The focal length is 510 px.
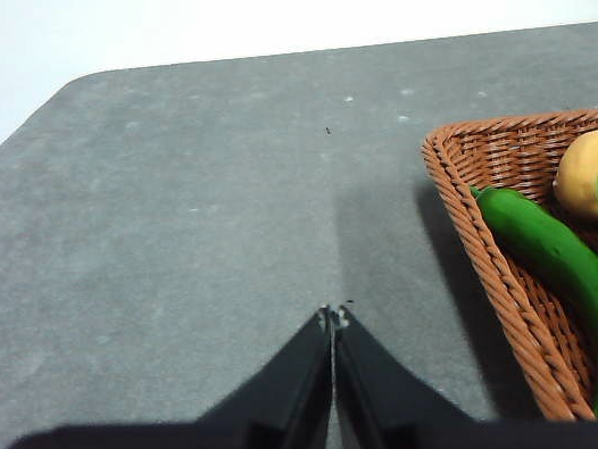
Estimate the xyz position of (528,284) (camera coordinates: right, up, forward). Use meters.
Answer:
(0.127, -0.034, 0.280)

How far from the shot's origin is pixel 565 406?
17.0cm

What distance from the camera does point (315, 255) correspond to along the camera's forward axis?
34.2 centimetres

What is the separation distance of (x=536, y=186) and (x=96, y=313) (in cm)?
29.7

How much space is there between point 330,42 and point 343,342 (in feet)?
2.138

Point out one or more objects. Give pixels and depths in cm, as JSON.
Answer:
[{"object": "basket", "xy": [495, 288], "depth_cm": 21.9}]

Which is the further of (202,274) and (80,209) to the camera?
(80,209)

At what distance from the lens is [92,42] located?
69.8 cm

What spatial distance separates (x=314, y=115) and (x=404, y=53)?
0.212 meters

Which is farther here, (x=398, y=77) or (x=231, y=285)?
(x=398, y=77)

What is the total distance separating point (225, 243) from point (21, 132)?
1.147ft

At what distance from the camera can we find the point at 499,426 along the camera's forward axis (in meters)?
0.055

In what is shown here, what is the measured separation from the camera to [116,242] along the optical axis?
38.0cm

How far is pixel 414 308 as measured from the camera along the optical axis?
29.2 cm

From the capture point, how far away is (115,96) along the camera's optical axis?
2.135ft

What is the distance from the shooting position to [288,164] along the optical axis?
0.449 metres

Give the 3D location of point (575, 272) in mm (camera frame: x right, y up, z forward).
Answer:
(137, -24, 249)

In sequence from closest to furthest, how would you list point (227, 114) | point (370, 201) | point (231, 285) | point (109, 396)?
1. point (109, 396)
2. point (231, 285)
3. point (370, 201)
4. point (227, 114)
